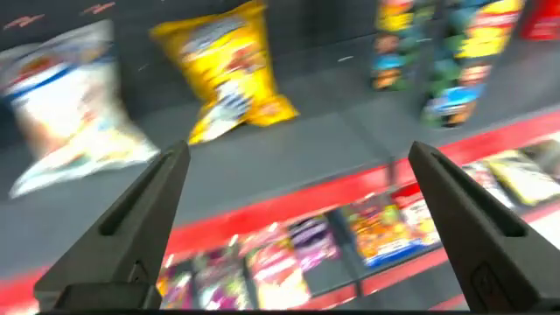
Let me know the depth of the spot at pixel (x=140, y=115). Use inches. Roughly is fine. Estimated at 22 in.
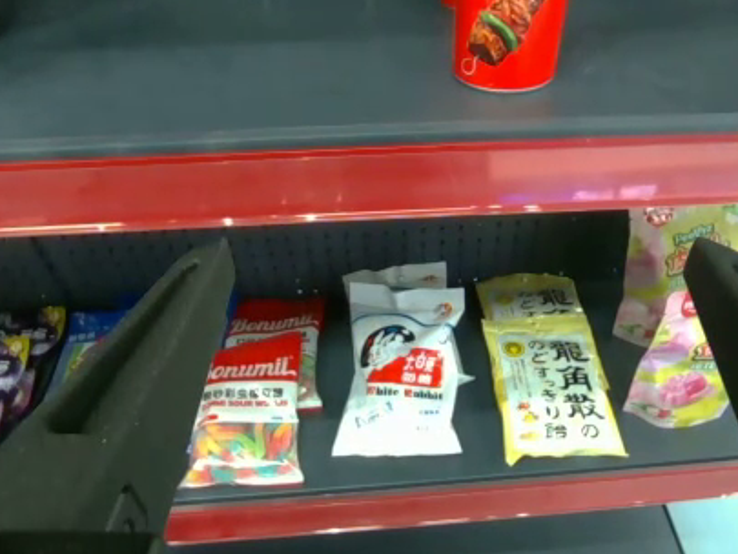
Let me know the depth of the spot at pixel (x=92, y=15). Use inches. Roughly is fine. Estimated at 19 in.
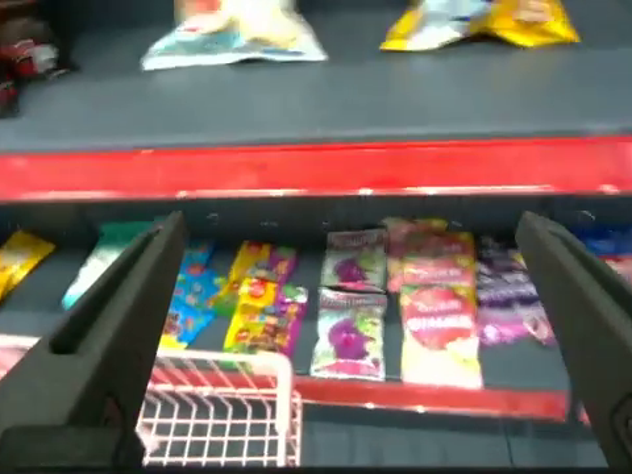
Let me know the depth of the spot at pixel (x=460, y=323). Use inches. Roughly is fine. Estimated at 26 in.
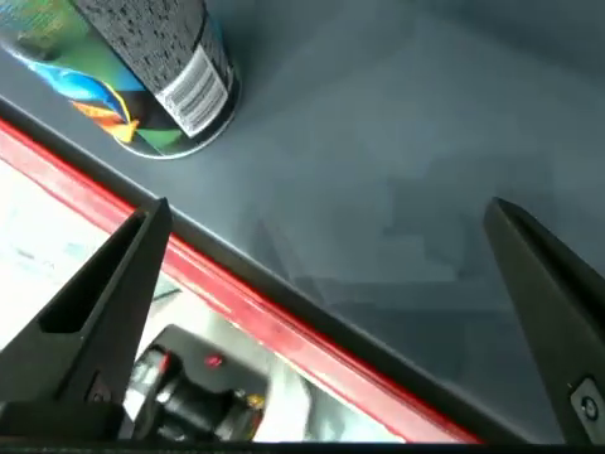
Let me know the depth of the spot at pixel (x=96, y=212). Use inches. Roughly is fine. Estimated at 8 in.
